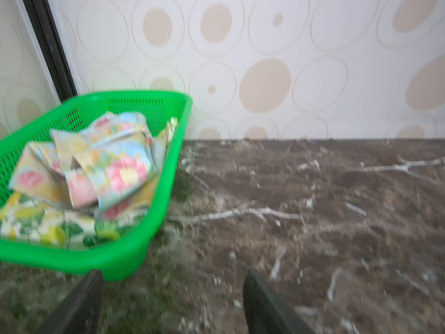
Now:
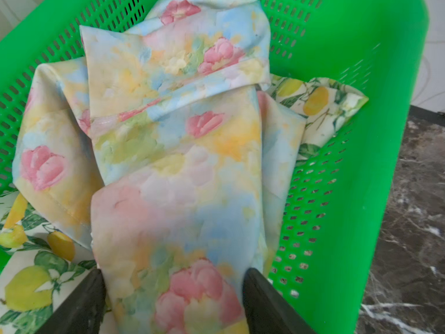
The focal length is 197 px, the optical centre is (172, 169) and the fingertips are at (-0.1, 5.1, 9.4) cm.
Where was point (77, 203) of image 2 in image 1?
[51, 191]
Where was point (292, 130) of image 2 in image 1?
[160, 141]
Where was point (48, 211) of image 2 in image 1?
[35, 193]
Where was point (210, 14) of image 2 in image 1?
[117, 118]
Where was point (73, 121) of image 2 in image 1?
[46, 166]
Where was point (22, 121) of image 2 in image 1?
[16, 166]
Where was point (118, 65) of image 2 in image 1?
[72, 142]
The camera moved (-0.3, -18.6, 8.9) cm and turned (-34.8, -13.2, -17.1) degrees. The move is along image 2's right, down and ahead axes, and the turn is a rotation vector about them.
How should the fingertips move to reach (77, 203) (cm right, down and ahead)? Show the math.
Match in image 1: (51, 191)
Lens distortion: small
Without the rotation = (51, 191) rotated by (34.8, 13.2, 17.1) degrees = (110, 34)
Parallax in y = 34 - 203 = -169 px
Pixels from centre = 34 - 169 = -135 px
Depth = (focal length * move down - pixels from centre * move ahead) / parallax = (197 * (-18.6) - (-135) * 8.9) / (-169) = (-3664.2 - (-1201.5)) / (-169) = -2462.7 / (-169) = 14.6 cm
Right of the camera = (x - centre x) * depth / focal length = (77 - 172) * 14.6 / 197 = -7.0 cm
Down from the camera = (y - centre y) * depth / focal length = (203 - 169) * 14.6 / 197 = 2.5 cm
From the fingertips = (right, down, depth) - fingertips = (-7.0, 2.5, 14.6) - (-0.1, 5.1, 9.4) = (-6.9, -2.6, 5.2) cm
Would the fingertips close on that exact spot? no
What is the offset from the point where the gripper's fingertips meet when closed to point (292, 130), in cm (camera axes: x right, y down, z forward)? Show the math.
Match in image 1: (160, 141)
Lens distortion: small
Without the rotation = (160, 141) rotated by (34.8, 13.2, 17.1) degrees = (246, -10)
Parallax in y = -10 - 130 = -140 px
Pixels from centre = -10 - 169 = -179 px
Depth = (focal length * move down - pixels from centre * move ahead) / parallax = (197 * (-18.6) - (-179) * 8.9) / (-140) = (-3664.2 - (-1593.1)) / (-140) = -2071.1 / (-140) = 14.8 cm
Right of the camera: about 9.0 cm
Down from the camera: about -2.7 cm
From the fingertips = (right, down, depth) - fingertips = (9.0, -2.7, 14.8) - (-0.1, 5.1, 9.4) = (9.1, -7.8, 5.4) cm
Would the fingertips close on that exact spot? no
